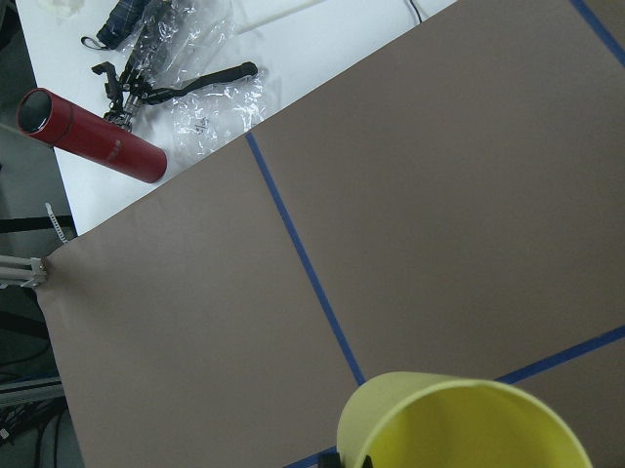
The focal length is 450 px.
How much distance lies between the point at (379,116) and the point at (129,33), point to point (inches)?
Approx. 20.4 inches
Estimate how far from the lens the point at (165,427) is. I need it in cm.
Approx. 57.5 centimeters
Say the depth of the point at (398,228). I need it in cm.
Approx. 51.2 centimeters
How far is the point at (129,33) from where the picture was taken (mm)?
Approx. 790 millimeters
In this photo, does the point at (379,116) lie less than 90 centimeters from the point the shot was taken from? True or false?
True
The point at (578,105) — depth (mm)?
Approx. 466 millimeters
